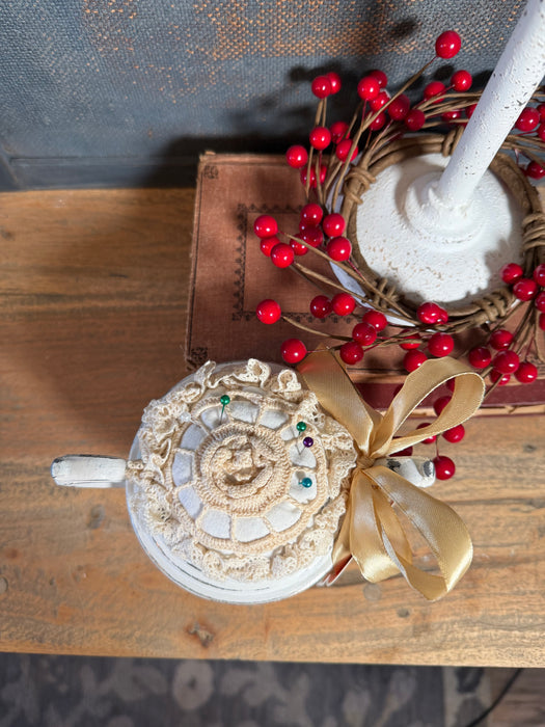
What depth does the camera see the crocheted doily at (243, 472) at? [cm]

34.5 cm from the camera.

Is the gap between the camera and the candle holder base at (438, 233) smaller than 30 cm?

No

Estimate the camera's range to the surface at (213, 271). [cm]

The camera is 45.0 cm from the surface at (213, 271).

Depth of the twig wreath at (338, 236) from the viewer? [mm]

It's roughly 391 mm from the lens.

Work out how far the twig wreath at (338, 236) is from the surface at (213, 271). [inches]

About 3.4 in.

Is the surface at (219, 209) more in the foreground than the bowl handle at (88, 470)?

No

